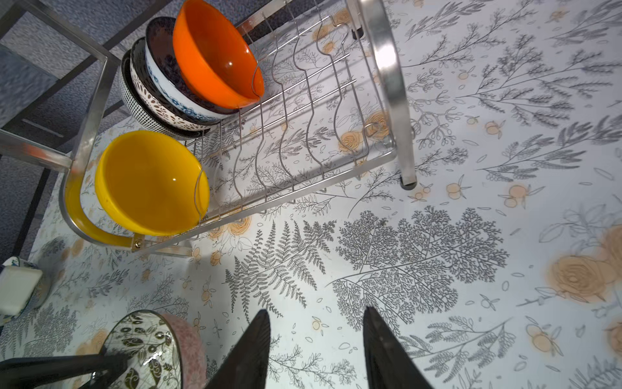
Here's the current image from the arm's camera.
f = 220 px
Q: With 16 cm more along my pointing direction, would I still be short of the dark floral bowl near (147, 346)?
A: no
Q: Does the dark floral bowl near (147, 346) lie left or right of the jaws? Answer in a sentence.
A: From the hand's current position, the dark floral bowl near (147, 346) is to the left.
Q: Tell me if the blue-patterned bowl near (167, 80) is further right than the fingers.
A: no
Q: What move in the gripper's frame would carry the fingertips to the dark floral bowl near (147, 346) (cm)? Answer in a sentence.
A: Move the gripper 17.4 cm to the left, 14.3 cm down and 7.3 cm forward.
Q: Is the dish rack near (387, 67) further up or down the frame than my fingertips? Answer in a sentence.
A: In the frame, the dish rack near (387, 67) appears further up.
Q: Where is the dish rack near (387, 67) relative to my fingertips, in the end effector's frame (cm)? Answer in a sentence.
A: It's 3.8 cm to the right, 9.3 cm up and 7.0 cm forward.
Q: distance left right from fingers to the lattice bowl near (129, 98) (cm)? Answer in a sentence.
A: The lateral move that lines the hand up with the lattice bowl near (129, 98) is 21.2 cm to the left.
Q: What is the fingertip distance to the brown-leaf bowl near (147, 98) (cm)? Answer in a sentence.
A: The brown-leaf bowl near (147, 98) is located 28.2 cm from the end effector's fingertips.
